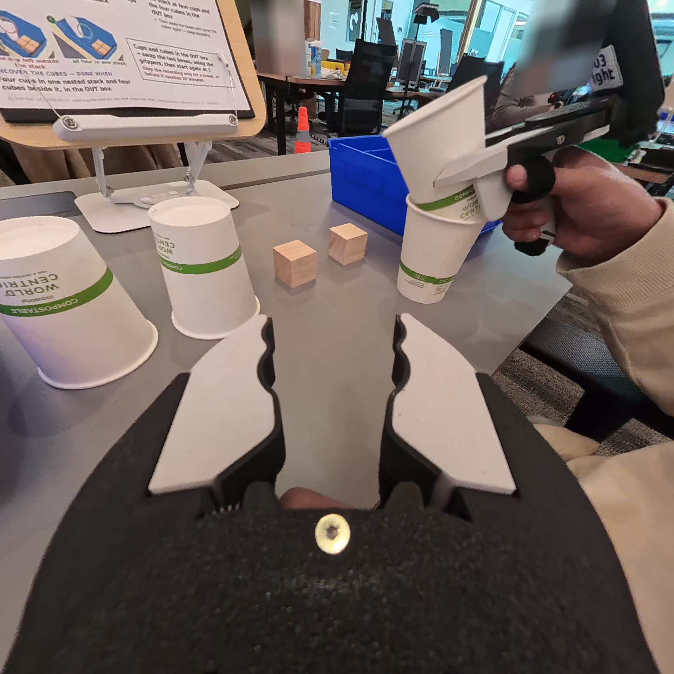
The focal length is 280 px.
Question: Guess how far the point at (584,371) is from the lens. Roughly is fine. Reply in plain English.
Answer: It's about 0.35 metres away.

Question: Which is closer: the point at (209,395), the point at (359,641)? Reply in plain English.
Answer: The point at (359,641), it seems.

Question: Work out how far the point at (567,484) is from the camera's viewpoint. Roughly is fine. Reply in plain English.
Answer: I'd say 0.06 metres.

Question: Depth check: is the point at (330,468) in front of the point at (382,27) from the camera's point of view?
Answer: yes

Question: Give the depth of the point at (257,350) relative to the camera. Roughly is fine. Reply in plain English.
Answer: The camera is 0.10 metres from the point at (257,350).

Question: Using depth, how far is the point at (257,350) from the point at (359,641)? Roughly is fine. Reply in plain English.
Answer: About 0.08 metres apart.

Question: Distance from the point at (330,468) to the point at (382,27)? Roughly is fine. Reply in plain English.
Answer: It's about 4.66 metres.

